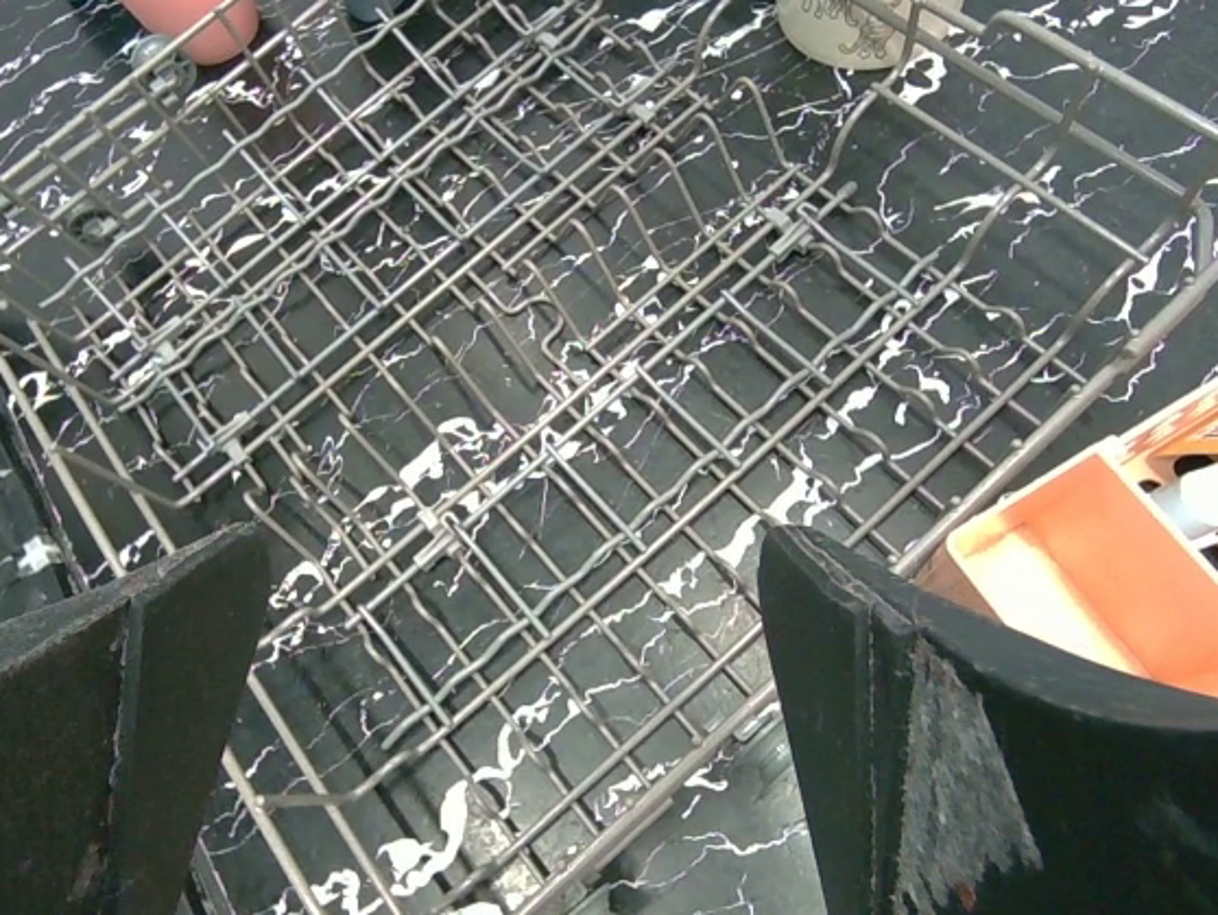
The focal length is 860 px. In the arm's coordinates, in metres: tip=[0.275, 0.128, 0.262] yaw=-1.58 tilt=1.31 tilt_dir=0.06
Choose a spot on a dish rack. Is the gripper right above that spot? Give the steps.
Dish rack: at (538, 287)
Where the gripper would land: (649, 710)
Error right in the picture ≈ -0.049 m
Error up in the picture ≈ 0.219 m
Picture right, in the arm's axes = (cos(yaw), sin(yaw)) = (cos(-1.58), sin(-1.58)) = (-0.009, -1.000)
Picture up, in the arm's axes = (-sin(yaw), cos(yaw)) = (1.000, -0.009)
Move = error right × picture right + error up × picture up = -0.049 × (-0.009, -1.000) + 0.219 × (1.000, -0.009) = (0.219, 0.047) m
Goal = tip + move = (0.275, 0.128) + (0.219, 0.047) = (0.494, 0.175) m
Length of the move = √(0.219² + 0.047²) = 0.224 m
Lined up (within 0.02 m)? 0.224 ≥ 0.02, so no
